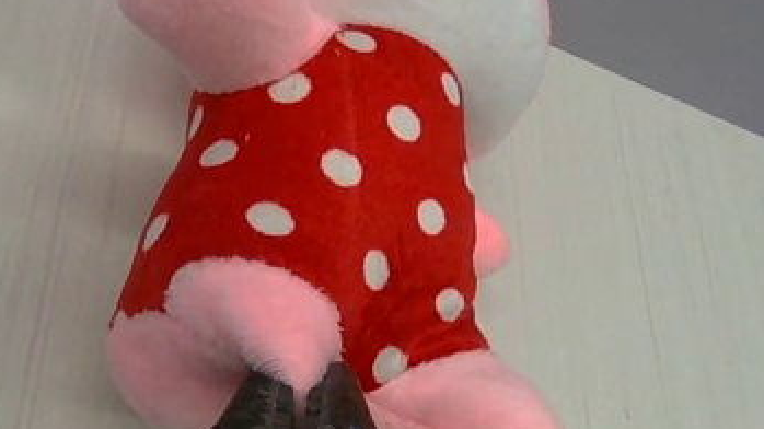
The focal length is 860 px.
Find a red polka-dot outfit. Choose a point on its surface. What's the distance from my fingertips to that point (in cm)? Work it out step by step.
Where the fingertips would meet: pixel (307, 372), depth ≈ 14.9 cm
Red polka-dot outfit: pixel (322, 174), depth ≈ 16.0 cm
Ahead = object depth - fingertip depth = 16.0 - 14.9 = 1.1 cm
Right of the fingertips ≈ 0.2 cm
Down from the fingertips ≈ -3.6 cm
Straight-line distance = sqrt(ahead^2 + right^2 + down^2) = sqrt(1.1^2 + 0.2^2 + (-3.6)^2) = 3.8 cm
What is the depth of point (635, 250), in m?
0.309
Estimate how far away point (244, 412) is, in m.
0.113
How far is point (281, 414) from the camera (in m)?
0.112
